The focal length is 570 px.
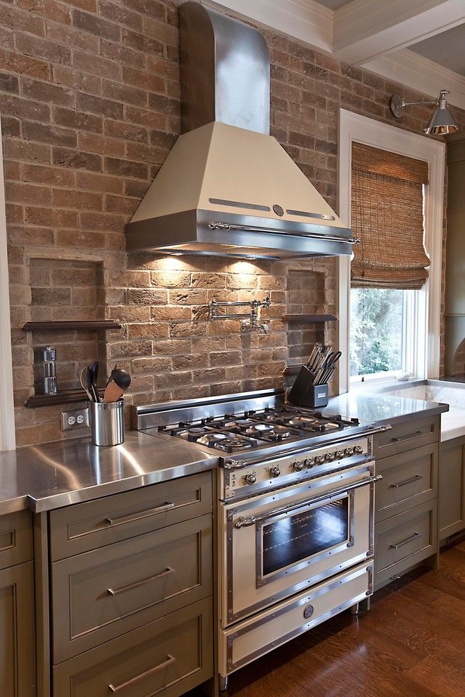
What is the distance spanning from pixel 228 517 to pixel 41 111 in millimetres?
1721

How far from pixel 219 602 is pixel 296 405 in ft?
4.06

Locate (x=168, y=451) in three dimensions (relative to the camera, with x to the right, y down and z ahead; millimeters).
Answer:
(-240, 389, 2133)

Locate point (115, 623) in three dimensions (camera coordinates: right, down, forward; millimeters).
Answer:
(-375, 880, 1809)

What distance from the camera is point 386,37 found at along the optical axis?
3129 mm

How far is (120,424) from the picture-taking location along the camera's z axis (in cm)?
224

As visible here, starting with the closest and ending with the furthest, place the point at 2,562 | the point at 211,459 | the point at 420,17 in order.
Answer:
the point at 2,562 → the point at 211,459 → the point at 420,17

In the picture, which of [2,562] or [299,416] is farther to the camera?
[299,416]

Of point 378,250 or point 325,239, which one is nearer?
point 325,239

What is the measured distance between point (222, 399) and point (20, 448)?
1019 millimetres

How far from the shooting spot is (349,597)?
260 cm

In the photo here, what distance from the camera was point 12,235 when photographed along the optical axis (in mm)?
2160

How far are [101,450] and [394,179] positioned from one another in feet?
9.24

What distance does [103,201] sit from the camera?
2.42 metres

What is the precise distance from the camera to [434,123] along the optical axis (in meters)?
3.28

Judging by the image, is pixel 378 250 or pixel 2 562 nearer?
pixel 2 562

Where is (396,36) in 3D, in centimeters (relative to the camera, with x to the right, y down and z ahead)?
(90, -172, 312)

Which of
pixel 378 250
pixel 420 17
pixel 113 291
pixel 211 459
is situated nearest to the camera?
pixel 211 459

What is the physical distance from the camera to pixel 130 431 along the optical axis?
2494mm

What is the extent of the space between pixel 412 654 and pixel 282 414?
120 centimetres

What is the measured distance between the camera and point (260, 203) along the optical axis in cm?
235

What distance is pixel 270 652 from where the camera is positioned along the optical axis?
2.43 metres

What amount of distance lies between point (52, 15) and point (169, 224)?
0.95 meters
